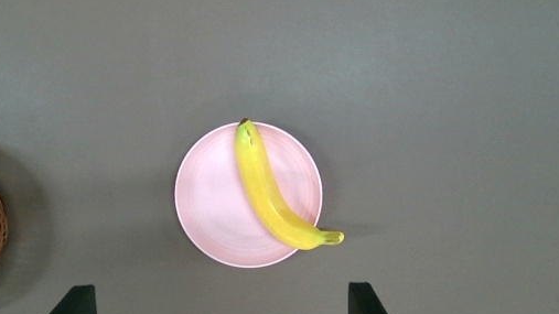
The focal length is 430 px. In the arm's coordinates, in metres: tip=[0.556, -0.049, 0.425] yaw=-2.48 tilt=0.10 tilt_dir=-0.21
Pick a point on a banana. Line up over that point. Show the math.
Banana: pixel (270, 195)
Spot straight below the gripper: (259, 171)
Gap right in the image ≈ 0.014 m
Gap up in the image ≈ -0.032 m
Image right, in the arm's axes = (cos(yaw), sin(yaw)) = (cos(-2.48), sin(-2.48)) = (-0.789, -0.614)
Image up, in the arm's axes = (-sin(yaw), cos(yaw)) = (0.614, -0.789)
Move = gap right * image right + gap up * image up = 0.014 * (-0.789, -0.614) + (-0.032) * (0.614, -0.789) = (-0.031, 0.017) m
Target = tip + move = (0.556, -0.049) + (-0.031, 0.017) = (0.525, -0.032) m
Length of the move = sqrt((-0.031)^2 + 0.017^2) = 0.035 m
Lined up already (within 0.02 m)? 0.035 >= 0.02, so no
